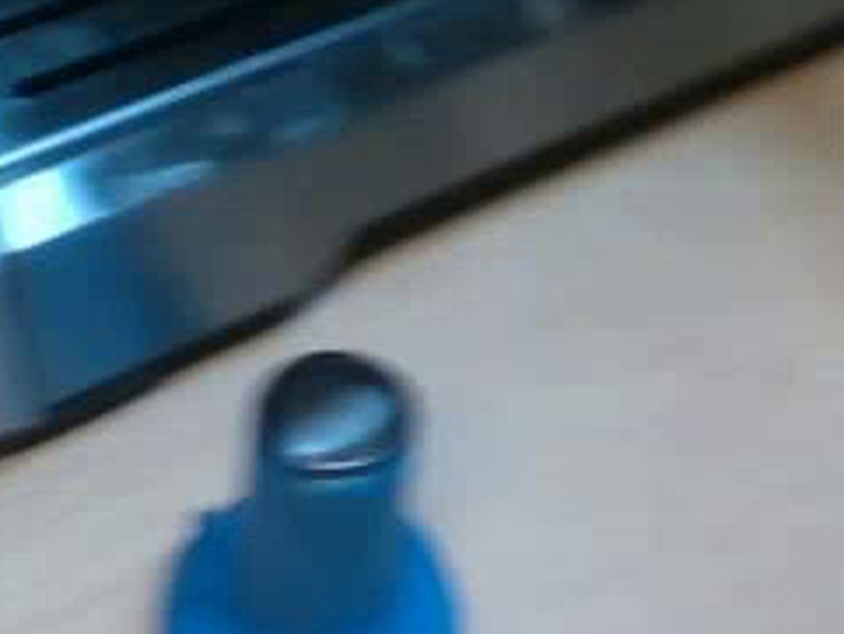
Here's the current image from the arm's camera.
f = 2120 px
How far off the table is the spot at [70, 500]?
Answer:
~0.000 m
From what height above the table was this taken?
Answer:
~0.332 m
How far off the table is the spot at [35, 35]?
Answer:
~0.057 m
